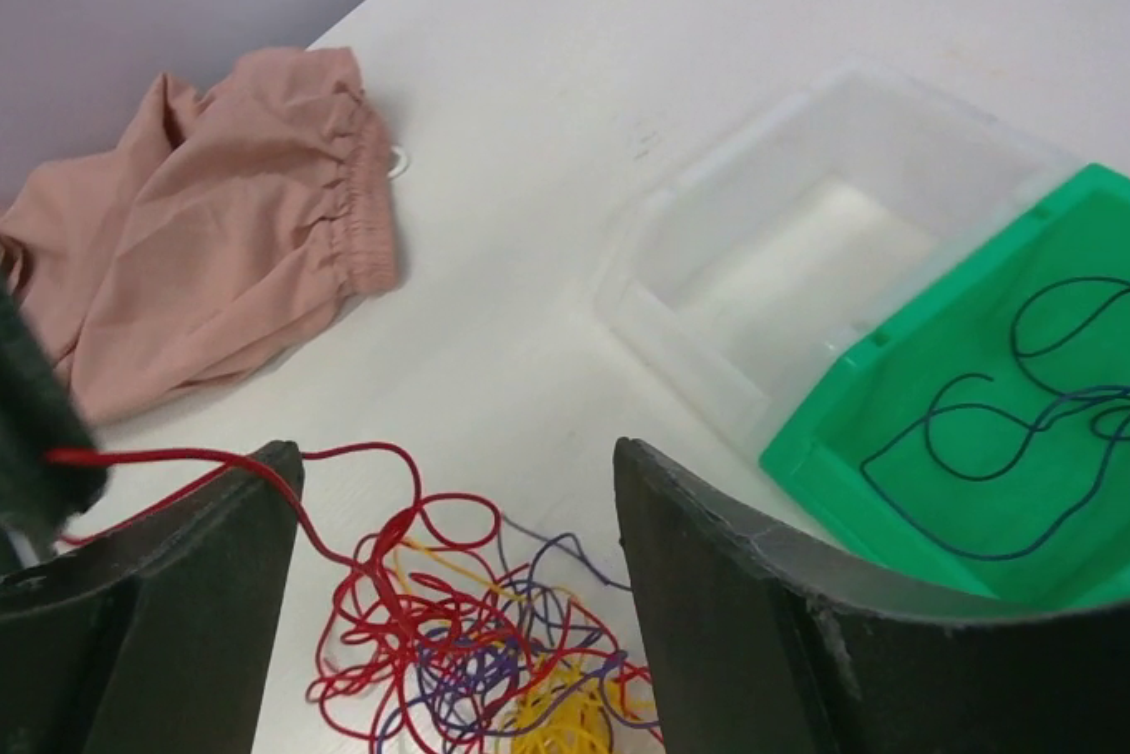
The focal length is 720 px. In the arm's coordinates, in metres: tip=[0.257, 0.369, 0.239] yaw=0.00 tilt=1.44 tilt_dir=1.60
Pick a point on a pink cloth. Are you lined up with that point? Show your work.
Pink cloth: at (188, 243)
Spot straight below the gripper: (586, 647)
Gap right in the image ≈ -0.232 m
Gap up in the image ≈ 0.256 m
Image right, in the arm's axes = (cos(yaw), sin(yaw)) = (cos(0.00), sin(0.00)) = (1.000, 0.000)
Image up, in the arm's axes = (-sin(yaw), cos(yaw)) = (0.000, 1.000)
Move = gap right × image right + gap up × image up = -0.232 × (1.000, 0.000) + 0.256 × (0.000, 1.000) = (-0.232, 0.256) m
Goal = tip + move = (0.257, 0.369) + (-0.232, 0.256) = (0.025, 0.625) m
Distance to move = √((-0.232)² + 0.256²) = 0.345 m
Lined up (within 0.02 m)? 0.345 ≥ 0.02, so no
